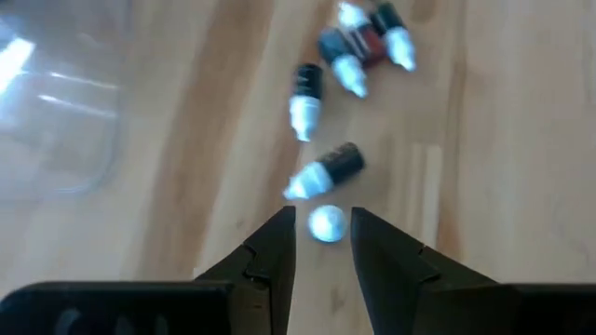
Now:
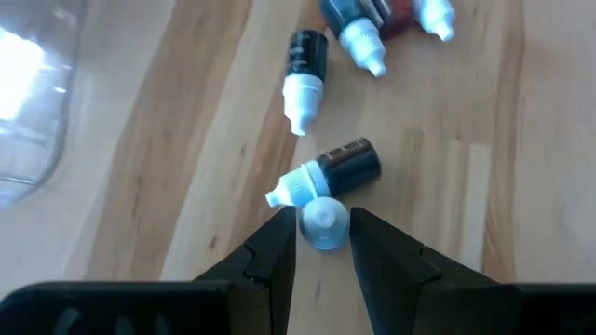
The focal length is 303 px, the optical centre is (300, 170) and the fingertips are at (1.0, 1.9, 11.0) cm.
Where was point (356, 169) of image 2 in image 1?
[347, 167]
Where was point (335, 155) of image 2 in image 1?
[333, 158]
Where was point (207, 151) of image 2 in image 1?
[233, 153]
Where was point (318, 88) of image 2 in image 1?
[317, 106]
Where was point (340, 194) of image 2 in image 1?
[336, 184]
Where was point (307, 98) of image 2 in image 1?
[310, 113]
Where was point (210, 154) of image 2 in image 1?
[236, 156]
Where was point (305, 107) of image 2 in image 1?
[309, 120]
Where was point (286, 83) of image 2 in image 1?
[293, 102]
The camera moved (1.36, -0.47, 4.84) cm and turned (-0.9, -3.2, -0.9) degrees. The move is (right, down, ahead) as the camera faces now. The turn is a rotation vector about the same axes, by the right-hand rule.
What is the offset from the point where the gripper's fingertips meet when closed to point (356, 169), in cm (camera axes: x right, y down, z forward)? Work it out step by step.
Same point in image 1: (347, 167)
Lens distortion: small
Corrected for the turn = (347, 167) rotated by (0.9, 3.2, 0.9) degrees = (365, 163)
Disparity in x = 365 − 356 = 9 px, too small to triangulate
Depth ≈ 12.6 cm
Right of the camera = (x − centre x) × depth ÷ focal length = (356 − 300) × 12.6 ÷ 303 = 2.3 cm
Down from the camera = (y − centre y) × depth ÷ focal length = (169 − 170) × 12.6 ÷ 303 = 0.0 cm
From the fingertips = (right, down, depth) − fingertips = (2.3, 0.0, 12.6) − (1.0, 1.9, 11.0) = (1.3, -1.9, 1.6) cm
Is that point where the fingertips would close? no
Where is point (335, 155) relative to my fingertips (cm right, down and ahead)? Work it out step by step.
Same point in image 1: (333, 158)
Lens distortion: small, but the shift is too small to rely on once the turn is undone
Depth ≈ 12.7 cm
Right of the camera = (x − centre x) × depth ÷ focal length = (335 − 300) × 12.7 ÷ 303 = 1.5 cm
Down from the camera = (y − centre y) × depth ÷ focal length = (155 − 170) × 12.7 ÷ 303 = -0.6 cm
From the fingertips = (right, down, depth) − fingertips = (1.5, -0.6, 12.7) − (1.0, 1.9, 11.0) = (0.5, -2.5, 1.7) cm
Is that point where the fingertips would close? no
